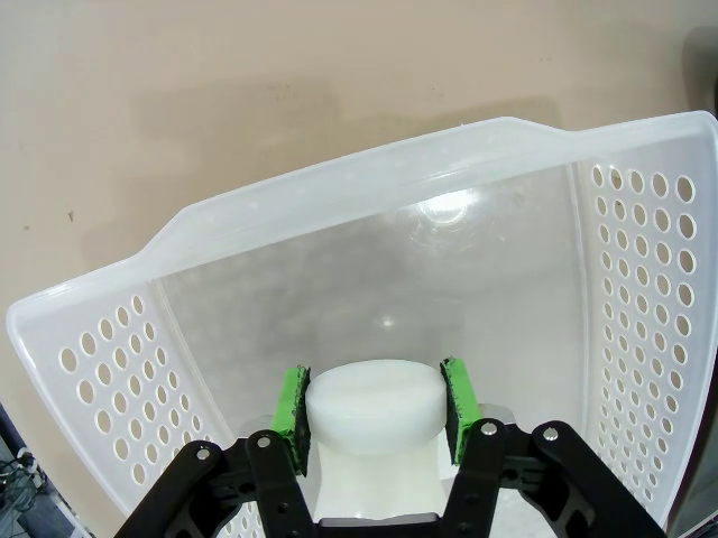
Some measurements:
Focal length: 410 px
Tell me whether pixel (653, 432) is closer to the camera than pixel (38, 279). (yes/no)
yes

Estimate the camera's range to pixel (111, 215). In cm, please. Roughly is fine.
around 15 cm

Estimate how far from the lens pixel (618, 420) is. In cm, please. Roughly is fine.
around 16 cm

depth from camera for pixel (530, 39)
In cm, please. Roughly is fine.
around 14 cm

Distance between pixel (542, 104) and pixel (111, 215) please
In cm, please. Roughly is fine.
around 19 cm

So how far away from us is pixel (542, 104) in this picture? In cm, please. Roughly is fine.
around 14 cm

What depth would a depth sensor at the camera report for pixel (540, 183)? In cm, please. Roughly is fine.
around 15 cm

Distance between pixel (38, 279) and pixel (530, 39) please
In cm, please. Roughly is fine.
around 25 cm

